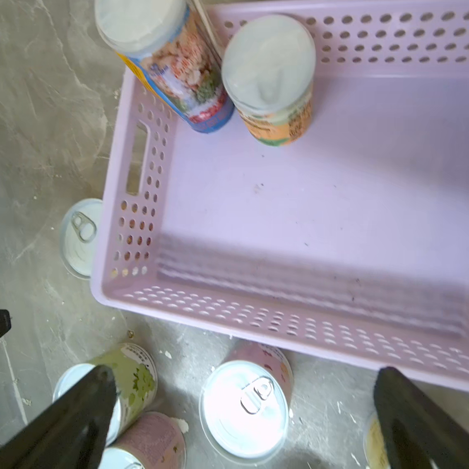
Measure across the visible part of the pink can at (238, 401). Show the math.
Real size ~ 7.3 cm
Edges: (201, 397), (288, 408)
Size in the image = sqrt((288 - 201)**2 + (408 - 397)**2) = 88 px
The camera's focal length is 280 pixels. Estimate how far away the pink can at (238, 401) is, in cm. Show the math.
Distance from the camera = focal length * real size / size in the image = 280 * 7.3 / 88 = 23.2 cm
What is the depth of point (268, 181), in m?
0.305
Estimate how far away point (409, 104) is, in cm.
27.9
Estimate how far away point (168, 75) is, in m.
0.223
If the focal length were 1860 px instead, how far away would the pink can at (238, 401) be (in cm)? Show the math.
Distance from the camera = focal length * real size / size in the image = 1860 * 7.3 / 88 = 154.3 cm
